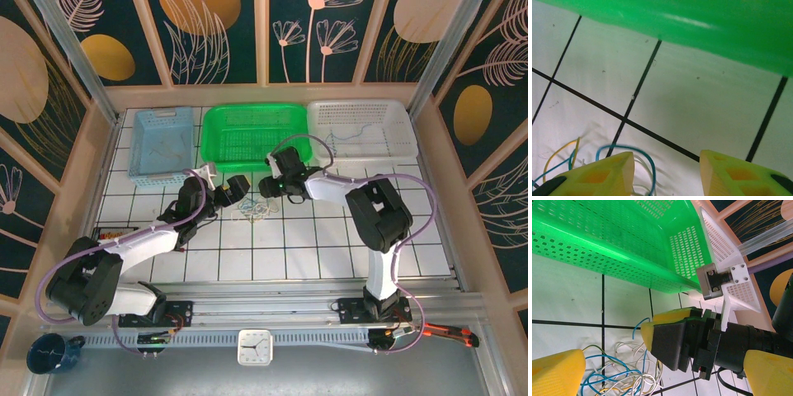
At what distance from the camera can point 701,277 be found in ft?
0.604

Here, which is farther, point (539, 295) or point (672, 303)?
point (672, 303)

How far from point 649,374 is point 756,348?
156 mm

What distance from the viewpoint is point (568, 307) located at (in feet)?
0.647

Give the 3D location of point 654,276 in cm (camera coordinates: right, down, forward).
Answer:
(-1.0, -3.3, 23.8)

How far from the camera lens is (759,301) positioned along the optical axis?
685 millimetres

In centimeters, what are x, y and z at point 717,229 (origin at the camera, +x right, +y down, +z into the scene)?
(17.5, -21.8, 50.1)

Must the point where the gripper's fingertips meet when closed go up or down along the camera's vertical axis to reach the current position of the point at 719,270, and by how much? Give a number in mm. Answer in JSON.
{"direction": "up", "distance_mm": 65}

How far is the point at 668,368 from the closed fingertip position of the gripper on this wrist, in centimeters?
21.3

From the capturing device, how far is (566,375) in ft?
0.256

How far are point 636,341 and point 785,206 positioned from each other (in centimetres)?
70.4

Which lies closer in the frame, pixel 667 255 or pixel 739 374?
pixel 739 374

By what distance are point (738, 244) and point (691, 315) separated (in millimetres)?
660

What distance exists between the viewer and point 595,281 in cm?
23.7

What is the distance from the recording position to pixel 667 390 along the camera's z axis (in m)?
0.268

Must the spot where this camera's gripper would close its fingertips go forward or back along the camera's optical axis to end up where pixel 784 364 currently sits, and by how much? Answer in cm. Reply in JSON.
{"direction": "back", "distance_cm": 2.2}

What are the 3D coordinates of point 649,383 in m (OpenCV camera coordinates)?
(-0.019, 0.128, 0.243)

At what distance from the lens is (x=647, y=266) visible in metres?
0.182

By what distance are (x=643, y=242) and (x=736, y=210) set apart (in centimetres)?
41.4

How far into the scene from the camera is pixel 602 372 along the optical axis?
201 millimetres

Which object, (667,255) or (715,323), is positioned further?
(667,255)

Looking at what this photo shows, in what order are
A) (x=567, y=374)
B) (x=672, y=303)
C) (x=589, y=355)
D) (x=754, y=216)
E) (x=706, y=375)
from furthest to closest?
(x=754, y=216) > (x=672, y=303) > (x=589, y=355) > (x=706, y=375) > (x=567, y=374)

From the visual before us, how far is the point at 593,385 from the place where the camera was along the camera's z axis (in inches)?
7.41

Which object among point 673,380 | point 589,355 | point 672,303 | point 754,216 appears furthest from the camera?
point 754,216

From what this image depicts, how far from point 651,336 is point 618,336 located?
6.7cm

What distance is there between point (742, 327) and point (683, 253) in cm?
25.0

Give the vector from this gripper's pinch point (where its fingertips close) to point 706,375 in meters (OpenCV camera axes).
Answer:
(0.047, 0.048, 0.078)
